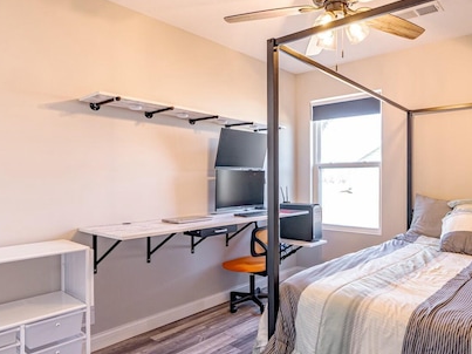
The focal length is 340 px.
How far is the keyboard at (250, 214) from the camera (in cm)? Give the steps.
Edge pixels: (234, 215), (265, 212)
Real size ≈ 29.6 cm
Size in pixels = √((265 - 234)² + (215 - 212)²) = 31 px
Distance = focal length × real size / size in pixels = 340 × 29.6 / 31 = 324.6 cm
